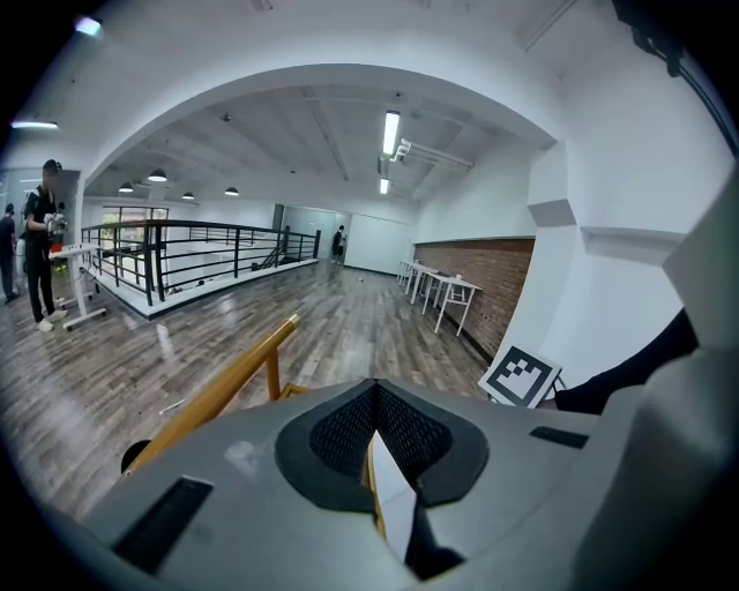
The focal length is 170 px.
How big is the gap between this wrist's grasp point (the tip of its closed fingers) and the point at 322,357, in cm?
144.4

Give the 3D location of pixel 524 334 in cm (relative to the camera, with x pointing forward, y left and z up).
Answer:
(113.3, -121.8, -31.7)

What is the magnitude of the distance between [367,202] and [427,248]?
98.83 inches

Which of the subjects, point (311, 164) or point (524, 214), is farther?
point (311, 164)

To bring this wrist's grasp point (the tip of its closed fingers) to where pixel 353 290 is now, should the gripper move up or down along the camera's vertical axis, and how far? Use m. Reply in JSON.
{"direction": "up", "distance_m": 0.151}

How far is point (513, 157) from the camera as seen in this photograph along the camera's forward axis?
1.402m

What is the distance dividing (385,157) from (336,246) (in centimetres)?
331.8

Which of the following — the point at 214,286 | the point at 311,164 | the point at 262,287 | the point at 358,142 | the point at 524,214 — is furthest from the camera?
the point at 311,164

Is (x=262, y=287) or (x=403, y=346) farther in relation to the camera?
(x=262, y=287)

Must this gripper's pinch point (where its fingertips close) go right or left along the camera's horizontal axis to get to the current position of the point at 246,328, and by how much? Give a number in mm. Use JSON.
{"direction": "left", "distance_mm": 1263}

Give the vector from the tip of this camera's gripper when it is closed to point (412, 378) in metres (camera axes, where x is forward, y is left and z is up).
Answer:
(1.250, -0.322, -0.640)

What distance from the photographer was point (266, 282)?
9.936 feet

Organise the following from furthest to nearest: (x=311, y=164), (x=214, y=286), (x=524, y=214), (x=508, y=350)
(x=311, y=164) > (x=214, y=286) > (x=524, y=214) > (x=508, y=350)

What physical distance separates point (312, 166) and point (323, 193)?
36.55 inches

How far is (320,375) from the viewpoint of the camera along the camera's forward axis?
1.191m

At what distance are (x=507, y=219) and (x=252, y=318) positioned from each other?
9.988ft

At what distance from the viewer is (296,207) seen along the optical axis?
5.267 m

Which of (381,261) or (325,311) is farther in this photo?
(381,261)

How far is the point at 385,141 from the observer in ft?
7.789

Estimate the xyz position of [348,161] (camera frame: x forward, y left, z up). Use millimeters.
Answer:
(4164, 694, 3738)

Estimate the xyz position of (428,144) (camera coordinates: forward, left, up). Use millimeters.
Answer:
(2629, -1054, 2841)

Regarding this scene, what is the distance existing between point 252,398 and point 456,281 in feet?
8.314

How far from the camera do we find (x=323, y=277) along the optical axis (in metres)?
4.251

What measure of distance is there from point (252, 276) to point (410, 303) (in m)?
3.181

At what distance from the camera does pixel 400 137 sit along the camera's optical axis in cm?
233.0

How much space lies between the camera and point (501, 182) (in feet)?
5.421

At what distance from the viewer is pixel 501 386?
0.149m
